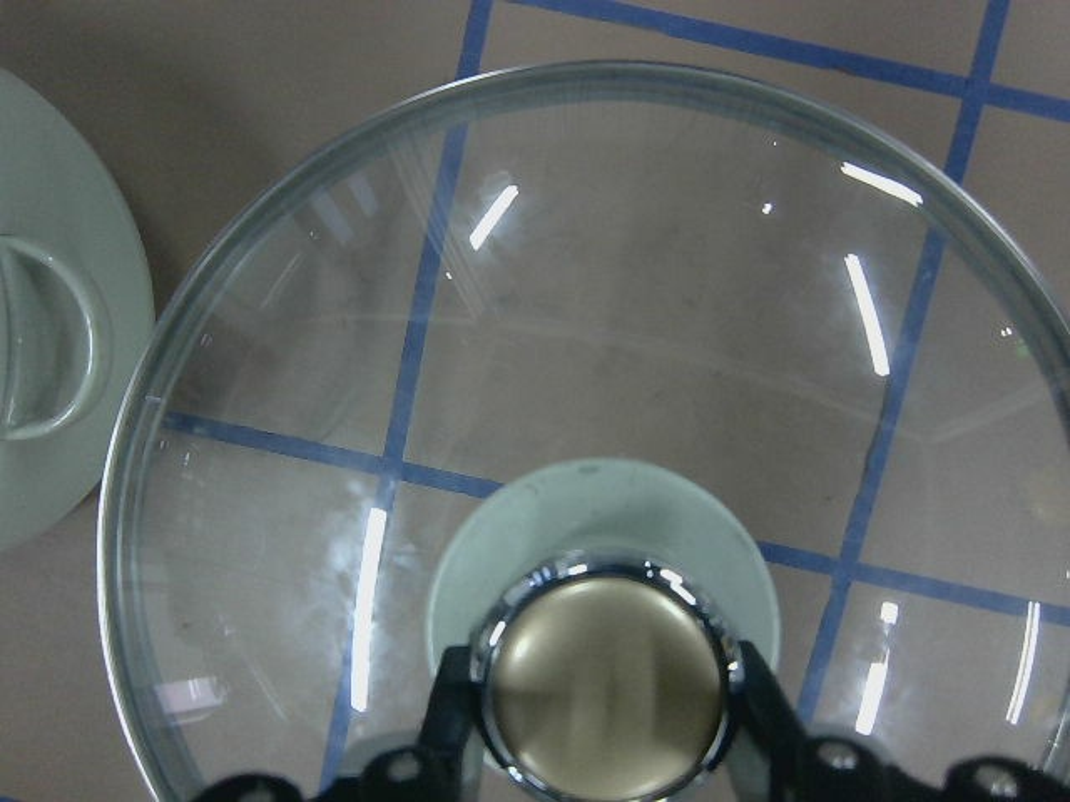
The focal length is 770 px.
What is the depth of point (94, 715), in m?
0.419
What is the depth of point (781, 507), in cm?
39.0
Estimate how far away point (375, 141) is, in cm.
19.2
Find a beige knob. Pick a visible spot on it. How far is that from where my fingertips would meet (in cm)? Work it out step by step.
Where the fingertips would meet: pixel (597, 686), depth ≈ 16.0 cm
Beige knob: pixel (604, 685), depth ≈ 13.6 cm
Forward = object depth − fingertip depth = 13.6 − 16.0 = -2.4 cm
Right of the fingertips ≈ 0.0 cm
Down from the fingertips ≈ -0.9 cm
Distance = √(forward² + right² + down²) = √((-2.4)² + 0.0² + (-0.9)²) = 2.6 cm
